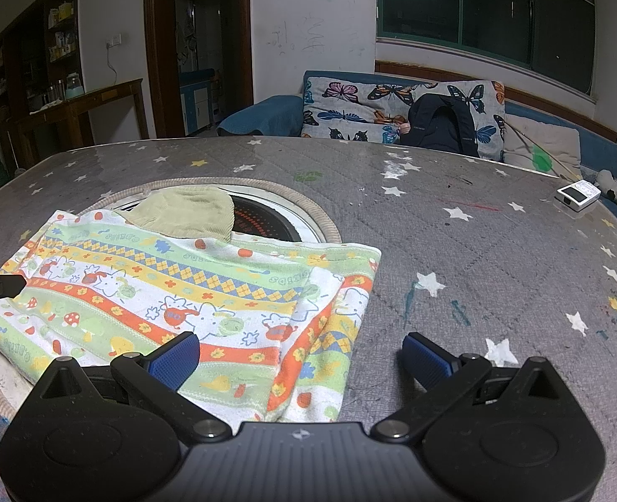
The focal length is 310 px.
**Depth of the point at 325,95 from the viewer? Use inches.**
62.9in

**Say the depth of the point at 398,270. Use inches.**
8.1in

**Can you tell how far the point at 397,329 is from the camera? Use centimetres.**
16.5cm

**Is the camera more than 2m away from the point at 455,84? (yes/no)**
No

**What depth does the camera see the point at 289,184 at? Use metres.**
0.313m

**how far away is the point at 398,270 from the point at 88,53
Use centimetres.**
312.3cm

